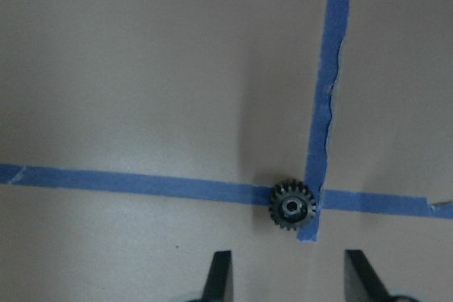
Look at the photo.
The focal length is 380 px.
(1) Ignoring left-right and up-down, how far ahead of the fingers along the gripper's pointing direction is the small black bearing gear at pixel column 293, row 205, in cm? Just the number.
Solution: 1.7
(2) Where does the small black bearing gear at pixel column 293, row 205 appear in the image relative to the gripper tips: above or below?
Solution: above
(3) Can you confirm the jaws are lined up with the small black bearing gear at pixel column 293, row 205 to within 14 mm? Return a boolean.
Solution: false
